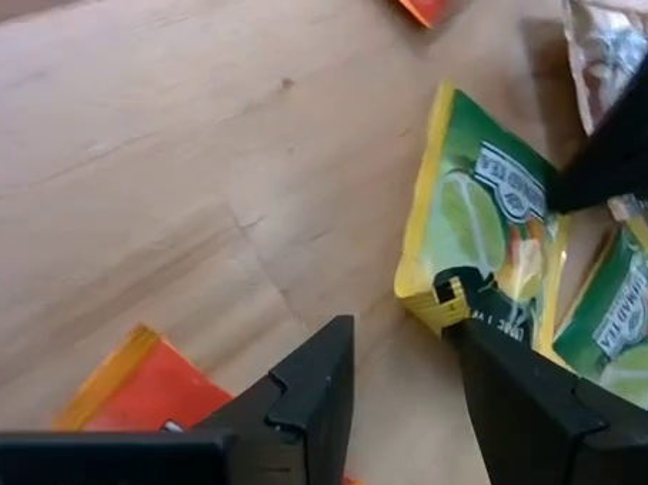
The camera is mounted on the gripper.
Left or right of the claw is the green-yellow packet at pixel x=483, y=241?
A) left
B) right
B
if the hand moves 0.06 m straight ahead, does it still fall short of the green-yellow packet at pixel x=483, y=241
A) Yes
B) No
B
